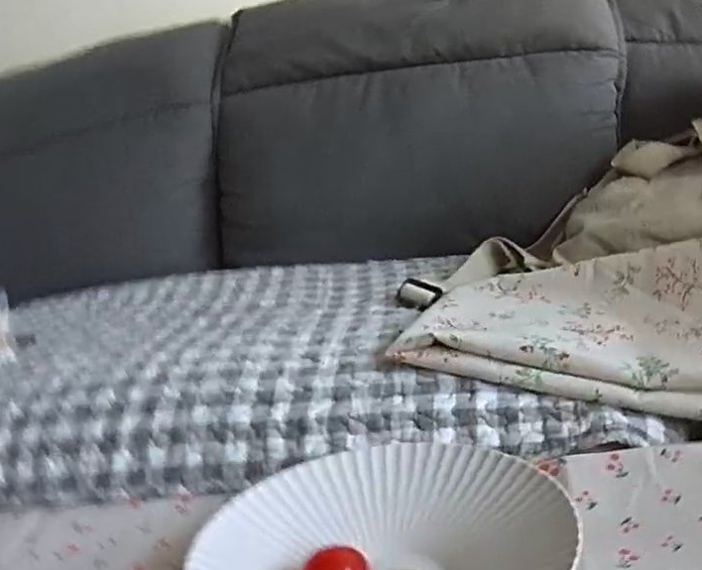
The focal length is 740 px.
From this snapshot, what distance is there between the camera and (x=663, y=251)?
25.35 inches

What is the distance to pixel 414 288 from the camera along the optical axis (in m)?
0.771

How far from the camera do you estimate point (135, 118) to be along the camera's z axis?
3.696 ft

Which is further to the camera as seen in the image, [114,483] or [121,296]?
[121,296]

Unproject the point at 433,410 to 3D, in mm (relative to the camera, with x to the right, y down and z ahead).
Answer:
(60, 90, 530)

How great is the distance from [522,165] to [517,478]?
60.8 cm

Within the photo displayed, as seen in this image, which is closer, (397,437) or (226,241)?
(397,437)

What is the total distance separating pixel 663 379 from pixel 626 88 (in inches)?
23.80

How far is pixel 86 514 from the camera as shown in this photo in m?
0.528

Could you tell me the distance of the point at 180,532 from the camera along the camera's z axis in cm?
48.4

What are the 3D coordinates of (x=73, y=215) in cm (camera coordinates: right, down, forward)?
(-43.0, -12.3, 111.1)

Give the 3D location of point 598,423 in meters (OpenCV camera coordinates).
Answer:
(0.171, 0.090, 0.485)

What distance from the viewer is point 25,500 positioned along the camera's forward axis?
552mm

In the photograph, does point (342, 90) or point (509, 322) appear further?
point (342, 90)

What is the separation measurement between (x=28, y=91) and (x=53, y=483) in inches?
35.33

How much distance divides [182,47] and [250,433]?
835mm

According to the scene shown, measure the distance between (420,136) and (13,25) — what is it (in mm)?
902

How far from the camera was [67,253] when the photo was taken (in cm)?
110.4

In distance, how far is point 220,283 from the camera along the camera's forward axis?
0.983 m

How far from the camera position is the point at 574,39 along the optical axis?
38.15 inches

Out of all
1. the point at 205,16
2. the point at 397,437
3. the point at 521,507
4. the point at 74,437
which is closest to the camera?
the point at 521,507

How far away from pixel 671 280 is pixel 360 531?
375 mm

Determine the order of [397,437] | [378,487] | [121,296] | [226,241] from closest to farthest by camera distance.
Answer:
[378,487]
[397,437]
[121,296]
[226,241]
